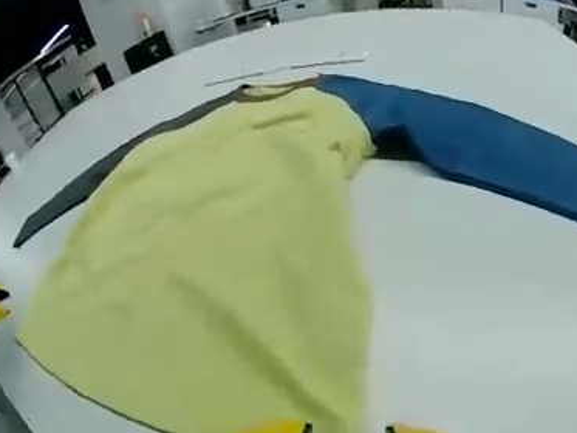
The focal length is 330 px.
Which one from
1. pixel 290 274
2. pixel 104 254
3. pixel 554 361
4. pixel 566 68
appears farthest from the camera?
pixel 566 68

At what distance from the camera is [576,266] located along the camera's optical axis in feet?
0.420

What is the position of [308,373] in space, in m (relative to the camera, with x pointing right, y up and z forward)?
(0.008, -0.073, 0.139)

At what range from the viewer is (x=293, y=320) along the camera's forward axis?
0.162m

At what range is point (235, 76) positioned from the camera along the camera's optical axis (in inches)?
22.11

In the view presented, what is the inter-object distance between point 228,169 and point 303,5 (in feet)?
7.592

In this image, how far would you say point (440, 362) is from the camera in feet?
0.406

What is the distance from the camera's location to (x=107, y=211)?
0.325m

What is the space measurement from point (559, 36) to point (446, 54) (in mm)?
396

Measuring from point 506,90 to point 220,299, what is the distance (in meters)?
0.367

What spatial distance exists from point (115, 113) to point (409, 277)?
0.855 metres

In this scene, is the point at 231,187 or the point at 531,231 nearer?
the point at 531,231

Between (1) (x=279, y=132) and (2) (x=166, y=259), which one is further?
(1) (x=279, y=132)

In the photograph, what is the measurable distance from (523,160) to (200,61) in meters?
0.851

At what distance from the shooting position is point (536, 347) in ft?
0.357

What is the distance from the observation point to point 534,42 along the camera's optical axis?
0.426 meters

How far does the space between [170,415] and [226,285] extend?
0.276 ft

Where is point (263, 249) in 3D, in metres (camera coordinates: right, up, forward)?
(-0.015, -0.020, 0.202)

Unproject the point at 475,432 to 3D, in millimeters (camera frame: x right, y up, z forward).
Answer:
(76, -88, 97)

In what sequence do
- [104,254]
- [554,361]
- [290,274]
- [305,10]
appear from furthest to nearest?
[305,10], [104,254], [290,274], [554,361]

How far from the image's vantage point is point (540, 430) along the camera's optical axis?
8.4 centimetres

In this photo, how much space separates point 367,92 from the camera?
0.332 m

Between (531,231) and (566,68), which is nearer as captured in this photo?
(531,231)
